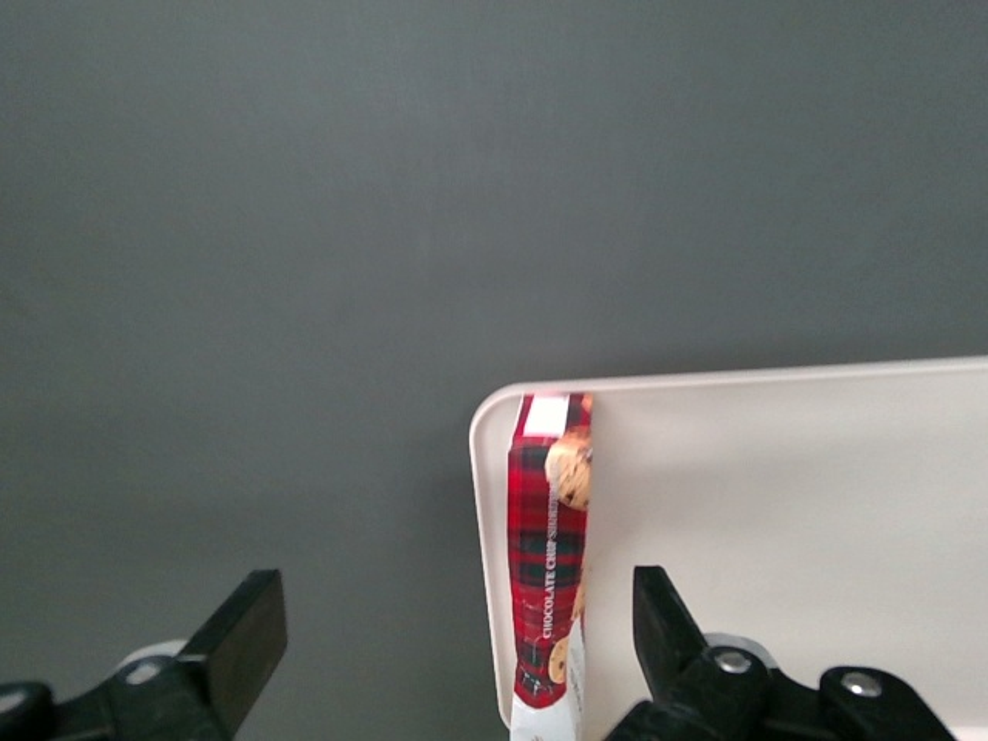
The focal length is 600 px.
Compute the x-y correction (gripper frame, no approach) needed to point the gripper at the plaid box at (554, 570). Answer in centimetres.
4.1 cm right, 6.3 cm down
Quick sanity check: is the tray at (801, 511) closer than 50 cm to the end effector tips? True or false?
true
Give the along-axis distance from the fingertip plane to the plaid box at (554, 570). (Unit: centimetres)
12.3 cm
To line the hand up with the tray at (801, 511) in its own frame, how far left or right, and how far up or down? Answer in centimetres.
20.9 cm right, 7.0 cm down
